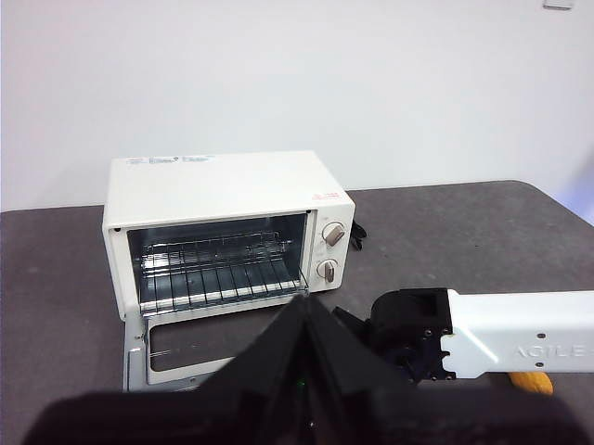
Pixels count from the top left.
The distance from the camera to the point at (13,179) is 875 mm.
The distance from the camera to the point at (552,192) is 1332 mm.
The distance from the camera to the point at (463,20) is 951 mm.
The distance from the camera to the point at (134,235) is 632 mm.
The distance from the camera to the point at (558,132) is 1202 mm.
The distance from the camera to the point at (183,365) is 616 mm.
